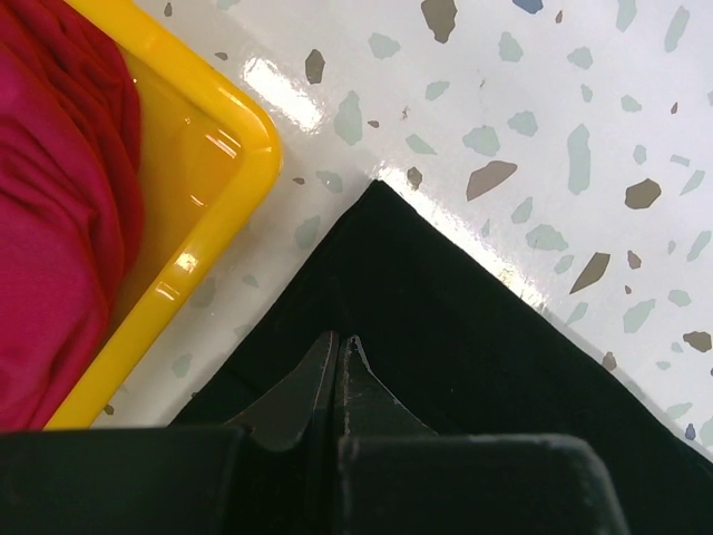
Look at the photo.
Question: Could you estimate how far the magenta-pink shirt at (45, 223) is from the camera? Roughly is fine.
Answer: From the viewpoint of this photo, the magenta-pink shirt at (45, 223) is 13 centimetres away.

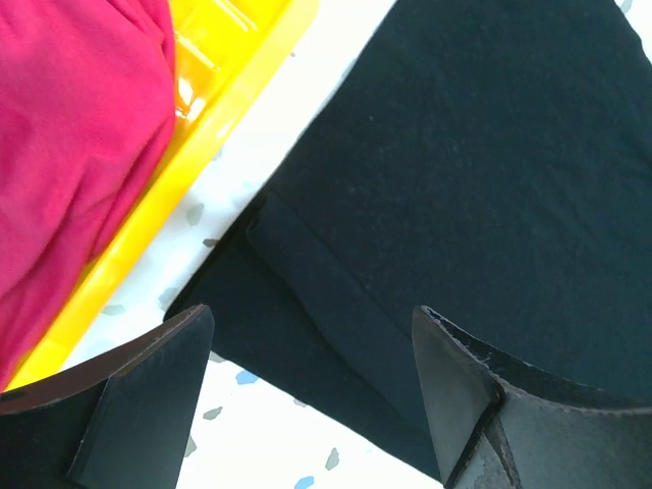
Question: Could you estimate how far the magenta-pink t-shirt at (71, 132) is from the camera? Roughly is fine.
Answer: From the viewpoint of this photo, the magenta-pink t-shirt at (71, 132) is 15 centimetres away.

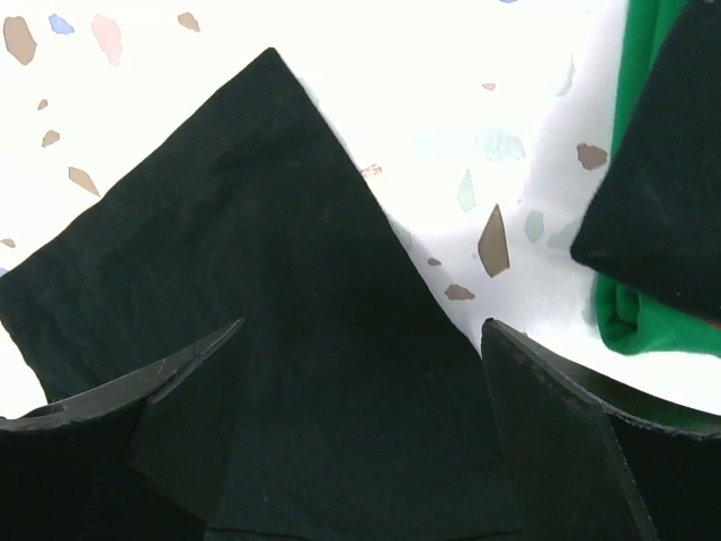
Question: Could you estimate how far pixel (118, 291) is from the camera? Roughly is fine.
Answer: From the viewpoint of this photo, pixel (118, 291) is 20 centimetres away.

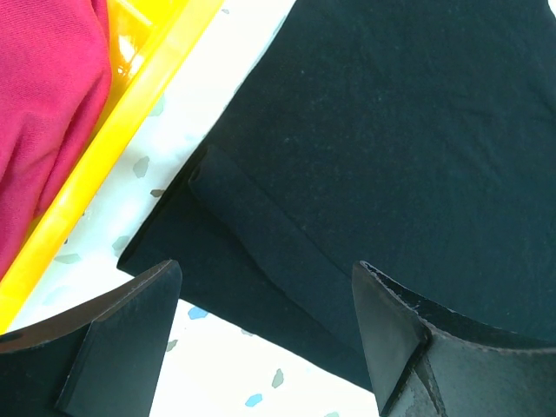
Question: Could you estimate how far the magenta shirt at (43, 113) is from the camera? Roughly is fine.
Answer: From the viewpoint of this photo, the magenta shirt at (43, 113) is 13 centimetres away.

